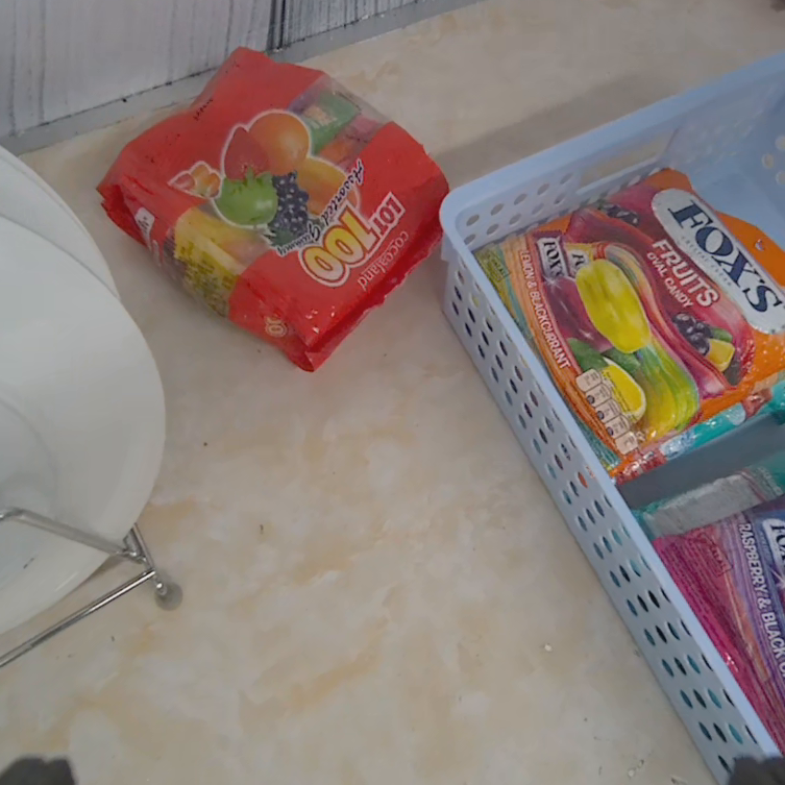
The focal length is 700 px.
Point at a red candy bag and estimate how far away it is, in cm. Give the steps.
Location: (275, 193)
Edge pixels: (188, 110), (386, 293)
Size in pixels = √((386 - 188)² + (293 - 110)²) = 270 px
Physical size ≈ 15.1 cm
Depth = focal length · physical size / size in pixels = 700 · 15.1 / 270 = 39.1 cm
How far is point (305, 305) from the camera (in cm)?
36.4
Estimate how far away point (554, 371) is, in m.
0.346
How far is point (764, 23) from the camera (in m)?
0.531
